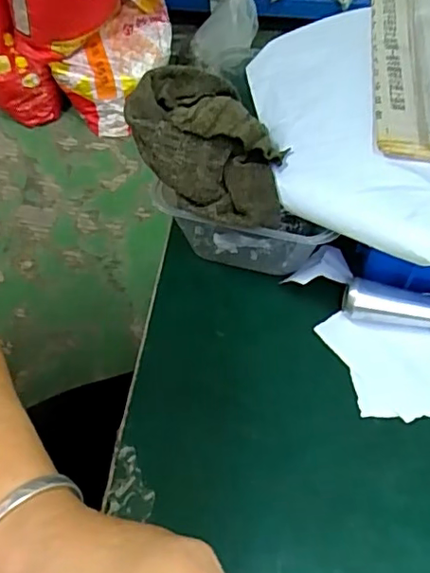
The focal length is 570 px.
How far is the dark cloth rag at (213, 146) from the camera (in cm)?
31.4
